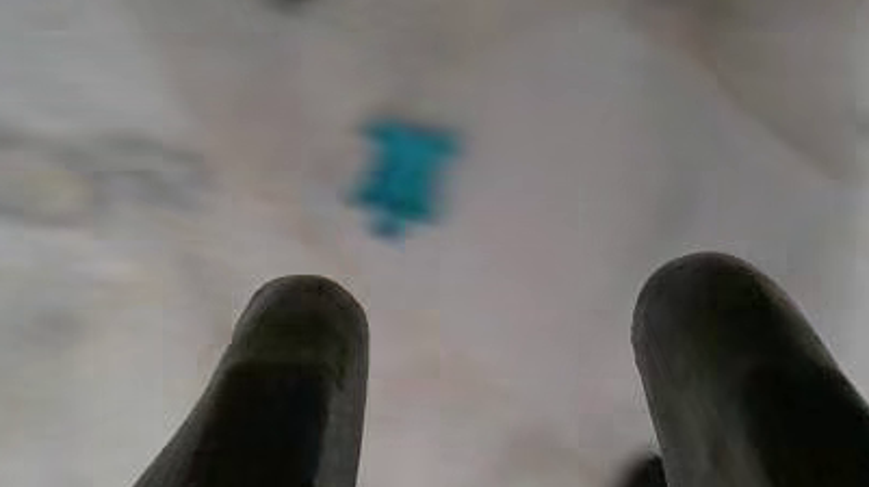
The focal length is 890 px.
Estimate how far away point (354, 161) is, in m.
0.703
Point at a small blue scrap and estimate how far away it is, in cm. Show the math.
Pixel: (412, 154)
Edge pixels: (390, 239), (415, 123)
Size in pixels = √((415 − 390)² + (239 − 123)²) = 119 px
Physical size ≈ 9.8 cm
Depth = focal length × physical size / size in pixels = 890 × 9.8 / 119 = 73.3 cm
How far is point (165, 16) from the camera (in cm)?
74.0
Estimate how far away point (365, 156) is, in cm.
70.3
